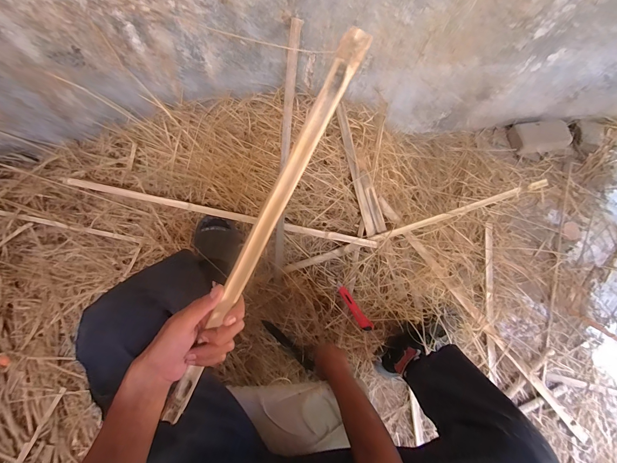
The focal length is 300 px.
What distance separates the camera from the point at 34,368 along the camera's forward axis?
82.1 centimetres

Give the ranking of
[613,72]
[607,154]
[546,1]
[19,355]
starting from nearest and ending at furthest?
[546,1]
[19,355]
[613,72]
[607,154]

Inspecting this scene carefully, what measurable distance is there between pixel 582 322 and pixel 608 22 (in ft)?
2.840

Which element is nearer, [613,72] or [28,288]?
[28,288]

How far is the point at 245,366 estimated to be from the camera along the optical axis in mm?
843

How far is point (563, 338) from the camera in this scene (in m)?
0.944

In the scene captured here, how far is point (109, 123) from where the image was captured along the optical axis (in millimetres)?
914

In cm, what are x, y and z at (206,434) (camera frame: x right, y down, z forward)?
(-16.3, 32.3, 47.9)

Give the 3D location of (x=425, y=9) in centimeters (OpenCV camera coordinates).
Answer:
(27.4, -52.3, 70.6)

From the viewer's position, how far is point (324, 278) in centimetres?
88.9

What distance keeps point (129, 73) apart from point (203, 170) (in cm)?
29.1

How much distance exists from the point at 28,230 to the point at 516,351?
1.486m

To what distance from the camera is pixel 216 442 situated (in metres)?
0.478

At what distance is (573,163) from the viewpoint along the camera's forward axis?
1131 mm

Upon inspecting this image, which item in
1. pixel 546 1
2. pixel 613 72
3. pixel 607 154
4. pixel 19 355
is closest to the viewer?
pixel 546 1

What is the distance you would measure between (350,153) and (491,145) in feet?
2.147

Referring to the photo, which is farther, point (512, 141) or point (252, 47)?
point (512, 141)

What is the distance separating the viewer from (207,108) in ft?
2.887

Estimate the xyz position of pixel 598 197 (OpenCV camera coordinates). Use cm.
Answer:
(107.8, -12.6, 111.9)

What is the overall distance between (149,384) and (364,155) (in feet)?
2.521

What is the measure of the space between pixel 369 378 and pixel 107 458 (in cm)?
69.1

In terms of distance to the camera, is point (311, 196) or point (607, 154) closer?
point (311, 196)

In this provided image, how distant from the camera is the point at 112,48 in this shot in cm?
69.5
